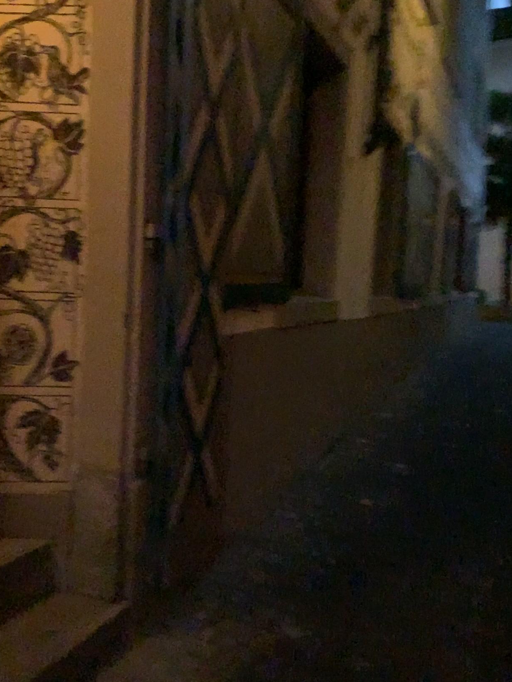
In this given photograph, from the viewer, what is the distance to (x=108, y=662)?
7.02 ft

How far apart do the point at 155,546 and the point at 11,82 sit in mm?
1634

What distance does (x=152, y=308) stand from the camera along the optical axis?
7.31ft

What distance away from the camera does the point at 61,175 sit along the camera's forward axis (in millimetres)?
2173

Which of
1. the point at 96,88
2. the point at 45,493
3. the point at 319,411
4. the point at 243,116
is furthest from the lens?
the point at 319,411

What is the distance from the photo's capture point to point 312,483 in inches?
153

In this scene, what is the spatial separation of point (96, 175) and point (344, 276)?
8.94ft

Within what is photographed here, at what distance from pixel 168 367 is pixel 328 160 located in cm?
259

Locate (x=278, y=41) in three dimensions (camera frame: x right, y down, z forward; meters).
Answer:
(0.10, -1.39, 3.02)

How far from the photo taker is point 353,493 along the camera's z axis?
12.4 ft

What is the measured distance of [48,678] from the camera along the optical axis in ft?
6.29

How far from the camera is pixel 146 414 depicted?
7.47ft

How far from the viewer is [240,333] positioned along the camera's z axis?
9.64 ft

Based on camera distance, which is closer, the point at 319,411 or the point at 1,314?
the point at 1,314

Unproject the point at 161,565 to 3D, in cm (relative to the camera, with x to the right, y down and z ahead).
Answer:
(-33, 78, 235)

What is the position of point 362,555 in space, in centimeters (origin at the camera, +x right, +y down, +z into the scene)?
(48, 97, 305)

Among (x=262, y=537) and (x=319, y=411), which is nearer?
(x=262, y=537)

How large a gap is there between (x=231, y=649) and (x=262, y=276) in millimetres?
1605

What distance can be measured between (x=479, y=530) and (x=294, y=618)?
4.25 feet

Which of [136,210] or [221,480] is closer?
[136,210]

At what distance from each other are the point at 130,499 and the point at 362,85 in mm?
3332

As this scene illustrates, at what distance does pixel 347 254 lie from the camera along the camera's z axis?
4.61m

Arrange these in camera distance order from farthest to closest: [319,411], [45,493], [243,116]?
1. [319,411]
2. [243,116]
3. [45,493]
